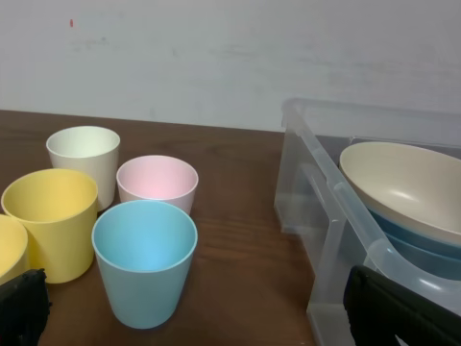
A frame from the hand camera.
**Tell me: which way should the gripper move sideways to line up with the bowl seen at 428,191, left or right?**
Right

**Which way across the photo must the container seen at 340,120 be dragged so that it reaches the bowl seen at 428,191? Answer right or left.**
Right

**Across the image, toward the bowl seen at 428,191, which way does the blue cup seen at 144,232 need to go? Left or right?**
Right

